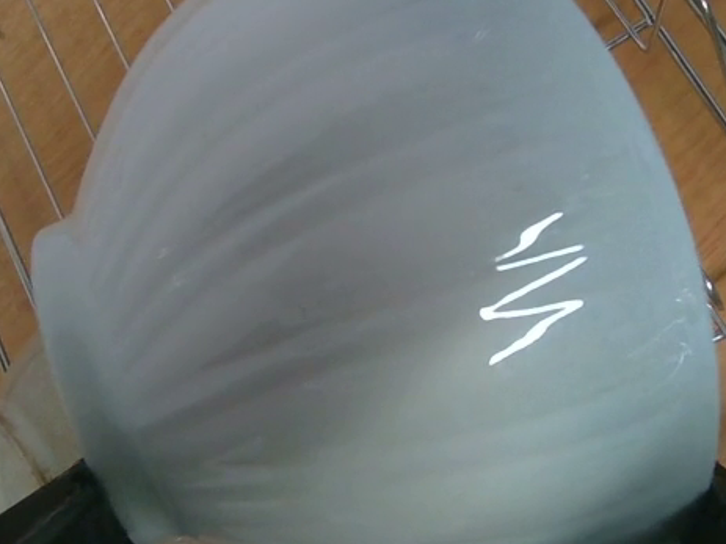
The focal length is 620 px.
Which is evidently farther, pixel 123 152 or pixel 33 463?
pixel 33 463

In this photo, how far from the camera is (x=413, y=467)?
2.45 inches

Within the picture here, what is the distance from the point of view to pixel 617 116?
5.9 cm

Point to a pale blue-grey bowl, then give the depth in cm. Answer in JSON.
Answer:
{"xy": [370, 273], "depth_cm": 5.9}

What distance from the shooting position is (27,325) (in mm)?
310

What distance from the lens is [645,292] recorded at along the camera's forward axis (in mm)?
60

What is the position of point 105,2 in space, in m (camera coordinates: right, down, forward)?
(-0.129, -0.136, 0.311)

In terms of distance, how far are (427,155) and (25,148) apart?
1.042 ft

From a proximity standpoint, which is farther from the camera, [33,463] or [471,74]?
[33,463]

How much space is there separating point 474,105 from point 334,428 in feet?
0.114

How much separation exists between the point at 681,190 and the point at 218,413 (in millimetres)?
224

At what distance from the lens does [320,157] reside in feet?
0.200

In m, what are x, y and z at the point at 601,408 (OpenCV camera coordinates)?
(0.024, 0.014, 0.062)

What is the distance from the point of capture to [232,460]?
67mm

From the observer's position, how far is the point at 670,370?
0.062 m

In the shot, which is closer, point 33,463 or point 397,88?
point 397,88

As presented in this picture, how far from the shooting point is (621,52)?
0.242 meters
